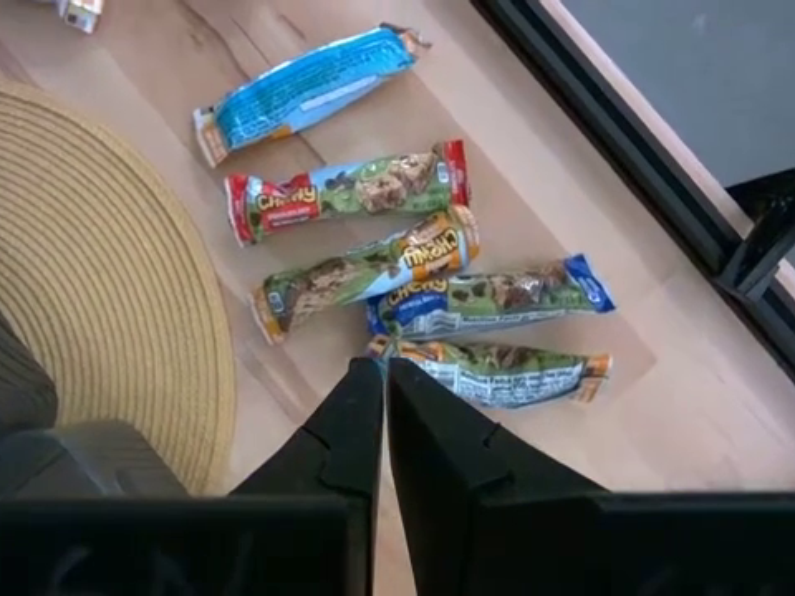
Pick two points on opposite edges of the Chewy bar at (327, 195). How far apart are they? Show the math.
Physical span ≈ 13.3 cm
Edges: (229, 211), (466, 174)
Span in the image = sqrt((466 - 229)^2 + (211 - 174)^2) = 240 px
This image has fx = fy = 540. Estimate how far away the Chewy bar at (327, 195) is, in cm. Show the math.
Depth = focal length * physical span / span in the image = 540 * 13.3 / 240 = 29.9 cm
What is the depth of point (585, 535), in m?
0.040
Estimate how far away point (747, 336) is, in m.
0.304
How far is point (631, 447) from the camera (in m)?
0.302
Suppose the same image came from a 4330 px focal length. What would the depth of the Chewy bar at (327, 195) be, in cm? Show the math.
Depth = focal length * physical span / span in the image = 4330 * 13.3 / 240 = 240.0 cm
